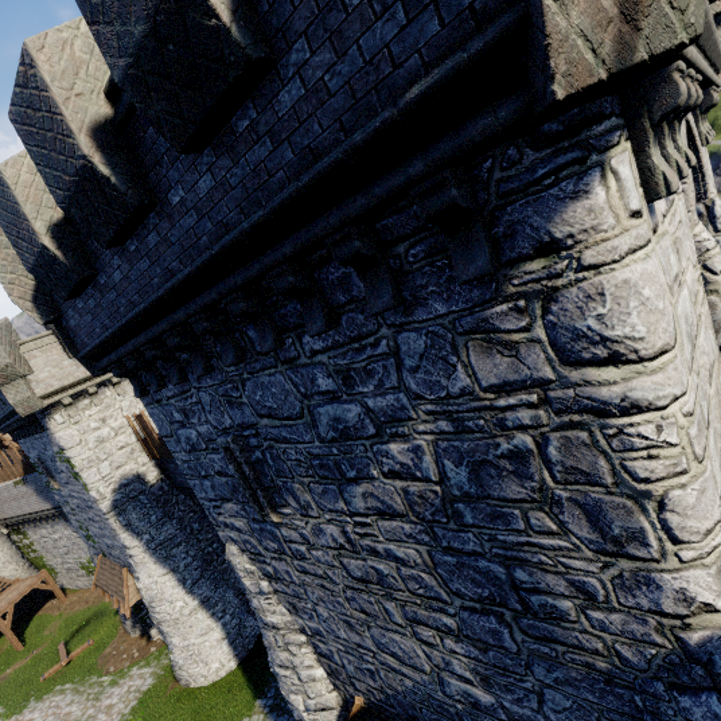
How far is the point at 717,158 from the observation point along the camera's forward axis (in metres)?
46.7

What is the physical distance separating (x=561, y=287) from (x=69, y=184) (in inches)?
219

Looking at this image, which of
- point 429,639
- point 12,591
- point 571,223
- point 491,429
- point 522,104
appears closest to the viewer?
point 522,104

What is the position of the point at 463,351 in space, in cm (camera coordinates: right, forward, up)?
(96, 407, 7)

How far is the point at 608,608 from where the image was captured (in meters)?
4.24

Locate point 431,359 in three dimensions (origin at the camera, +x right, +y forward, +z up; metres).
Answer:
(0.70, 4.33, -0.01)

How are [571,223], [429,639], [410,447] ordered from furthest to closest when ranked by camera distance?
[429,639]
[410,447]
[571,223]

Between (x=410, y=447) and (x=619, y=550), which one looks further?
(x=410, y=447)

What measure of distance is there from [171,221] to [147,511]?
17.1 metres

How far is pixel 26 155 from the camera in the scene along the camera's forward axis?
21.6ft

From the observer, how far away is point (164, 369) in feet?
26.6

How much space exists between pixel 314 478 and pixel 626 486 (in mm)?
4235

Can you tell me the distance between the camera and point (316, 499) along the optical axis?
677 cm

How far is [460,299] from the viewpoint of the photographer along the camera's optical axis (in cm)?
388

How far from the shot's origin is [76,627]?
27.9 meters

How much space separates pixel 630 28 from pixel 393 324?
270 centimetres

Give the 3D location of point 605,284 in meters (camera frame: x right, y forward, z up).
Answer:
(1.79, 3.21, 0.54)

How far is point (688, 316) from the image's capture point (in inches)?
162

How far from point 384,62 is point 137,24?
2.03 m

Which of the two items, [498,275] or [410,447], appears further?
[410,447]

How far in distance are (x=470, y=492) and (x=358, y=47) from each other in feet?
13.7

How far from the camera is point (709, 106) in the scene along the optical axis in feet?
24.4

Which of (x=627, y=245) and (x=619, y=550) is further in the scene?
(x=619, y=550)
